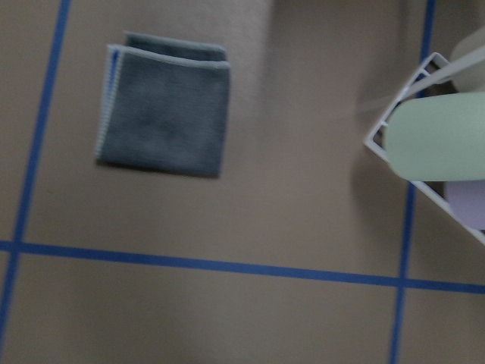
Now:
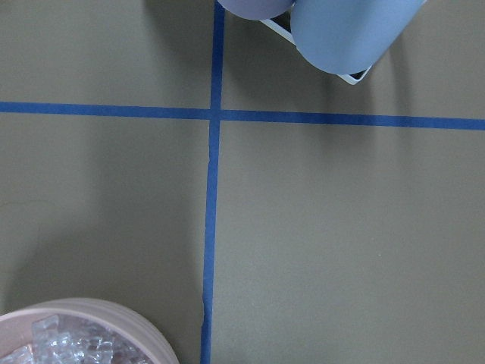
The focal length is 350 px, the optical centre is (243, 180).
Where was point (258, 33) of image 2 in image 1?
[441, 217]
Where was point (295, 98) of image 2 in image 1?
[468, 273]
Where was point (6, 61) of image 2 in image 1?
[225, 224]
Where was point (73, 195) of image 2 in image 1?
[276, 353]
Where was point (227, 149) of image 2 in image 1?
[413, 314]
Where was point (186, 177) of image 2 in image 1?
[378, 339]
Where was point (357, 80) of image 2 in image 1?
out of view
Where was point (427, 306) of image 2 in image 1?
out of view
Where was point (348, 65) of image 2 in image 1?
out of view
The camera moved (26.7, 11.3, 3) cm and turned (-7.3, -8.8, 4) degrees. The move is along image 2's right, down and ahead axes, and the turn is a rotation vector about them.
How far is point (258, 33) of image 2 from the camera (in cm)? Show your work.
Same point in image 1: (441, 217)
Lens distortion: small
Without the rotation = (441, 217) rotated by (7.3, 8.8, -4) degrees = (519, 156)
Shift in x = 519 - 258 = 261 px
Pixels from centre = 519 - 243 = 276 px
Depth = (focal length × move right - pixels from centre × move ahead) / shift = (350 × 26.7 - 276 × 3) / 261 = (9345 - 828) / 261 = 8517 / 261 = 32.6 cm
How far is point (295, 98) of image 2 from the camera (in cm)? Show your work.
Same point in image 1: (468, 273)
Lens distortion: small
Without the rotation = (468, 273) rotated by (7.3, 8.8, -4) degrees = (551, 216)
Shift in x = 551 - 295 = 256 px
Pixels from centre = 551 - 243 = 308 px
Depth = (focal length × move right - pixels from centre × move ahead) / shift = (350 × 26.7 - 308 × 3) / 256 = (9345 - 924) / 256 = 8421 / 256 = 32.9 cm
